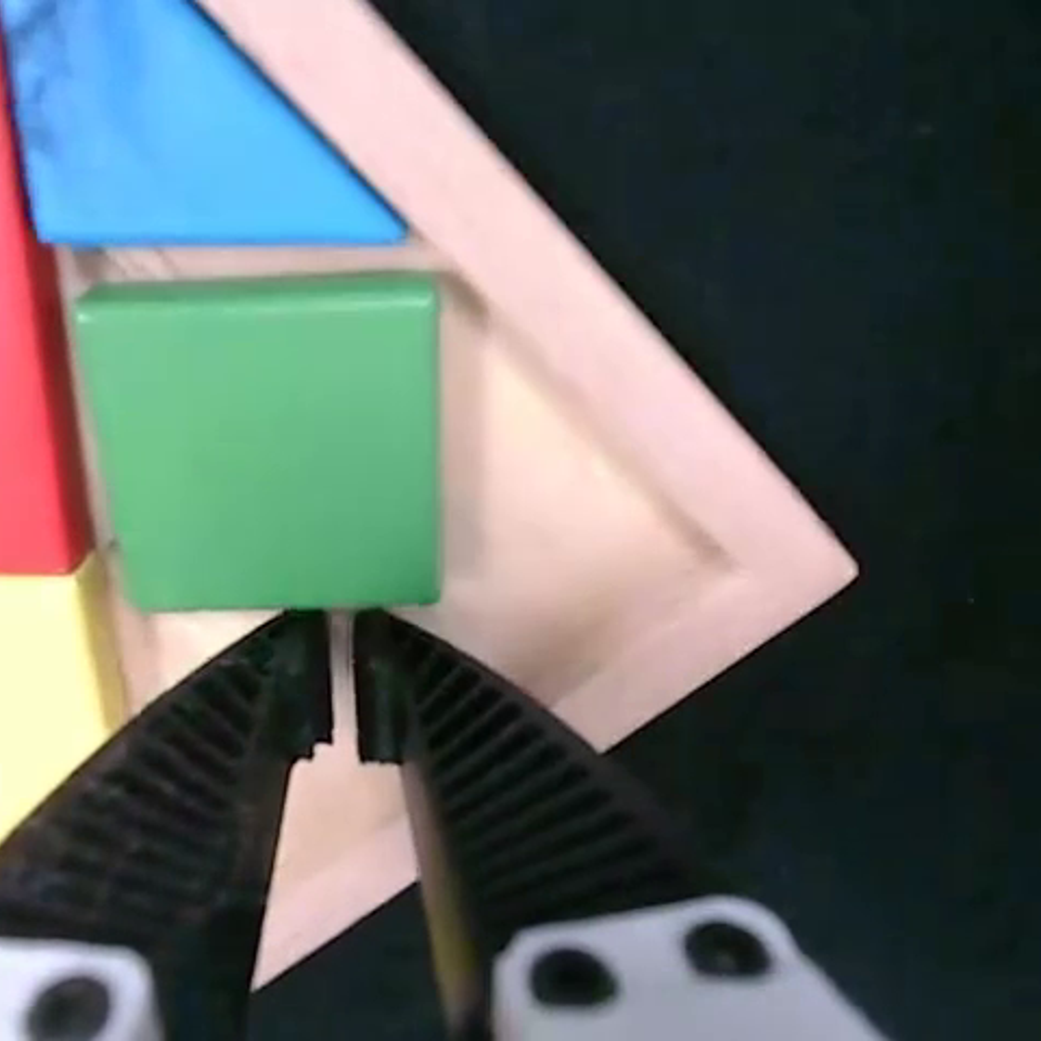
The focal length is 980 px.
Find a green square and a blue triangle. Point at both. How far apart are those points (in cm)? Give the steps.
Green square: at (267, 406), depth ≈ 10.0 cm
Blue triangle: at (155, 139), depth ≈ 8.9 cm
Offset in the image plane ≈ 2.4 cm
Depth offset = 10.0 - 8.9 = 1.1 cm
Total distance = √(offset in the image plane² + depth offset²) = √(2.4² + 1.1²) = 2.6 cm
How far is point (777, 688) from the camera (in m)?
0.124
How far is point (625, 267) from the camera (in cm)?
10.1
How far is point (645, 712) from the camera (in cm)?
12.2
